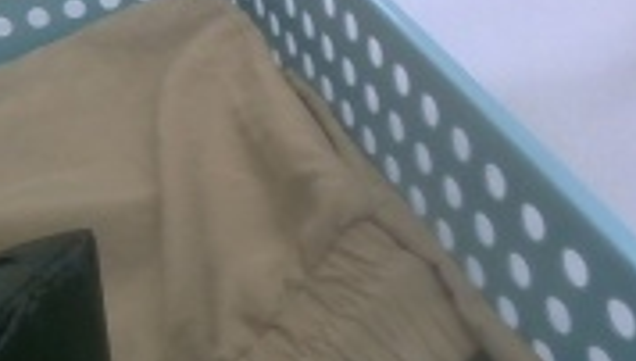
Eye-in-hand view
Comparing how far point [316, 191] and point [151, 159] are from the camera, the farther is point [151, 159].
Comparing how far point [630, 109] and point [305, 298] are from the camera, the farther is point [630, 109].
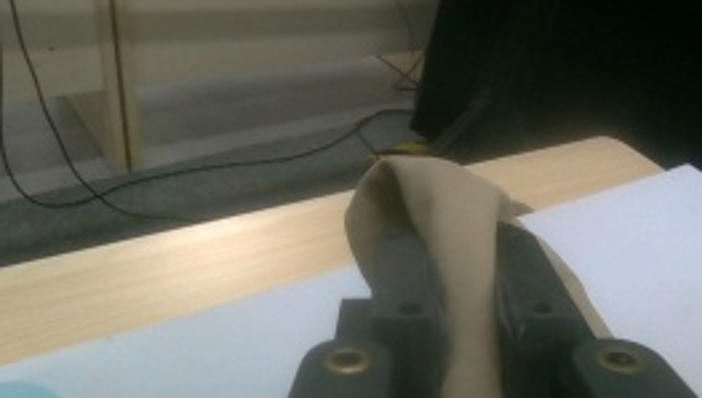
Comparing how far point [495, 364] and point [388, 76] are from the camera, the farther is point [388, 76].
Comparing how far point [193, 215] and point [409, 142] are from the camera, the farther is point [409, 142].
